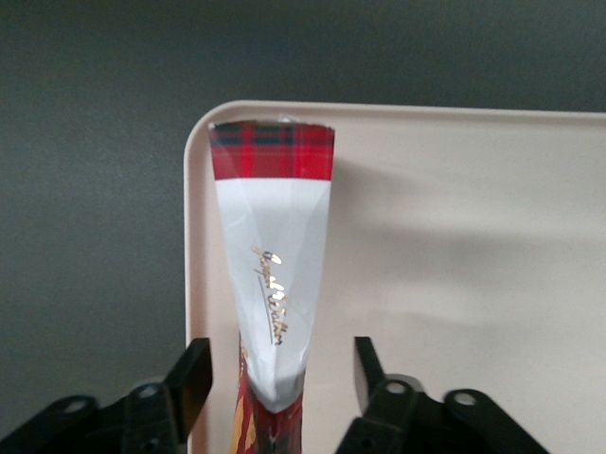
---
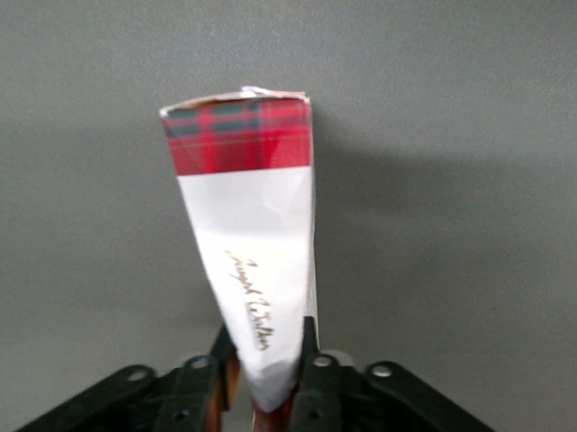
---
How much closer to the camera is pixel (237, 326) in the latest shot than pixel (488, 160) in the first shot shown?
9.3 cm

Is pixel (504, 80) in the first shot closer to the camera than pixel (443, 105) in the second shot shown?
No

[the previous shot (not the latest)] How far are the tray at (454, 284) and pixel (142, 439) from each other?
18.8 cm

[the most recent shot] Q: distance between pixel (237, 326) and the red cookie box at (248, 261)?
2.4 cm

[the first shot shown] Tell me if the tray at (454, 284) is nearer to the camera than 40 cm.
Yes

